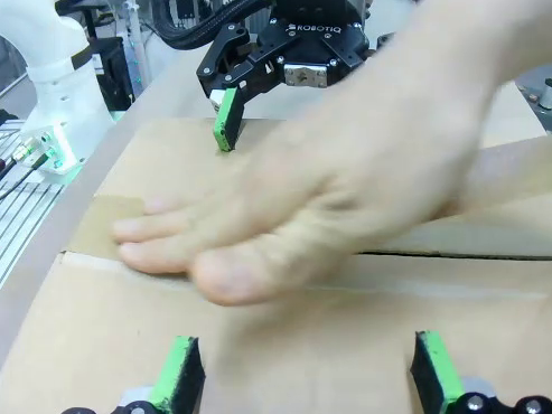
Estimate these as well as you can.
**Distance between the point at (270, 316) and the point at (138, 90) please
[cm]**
226.6 cm

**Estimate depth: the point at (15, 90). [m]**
2.776 m

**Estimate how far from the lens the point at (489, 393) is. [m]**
0.096 m

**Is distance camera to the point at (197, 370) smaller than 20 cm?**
yep

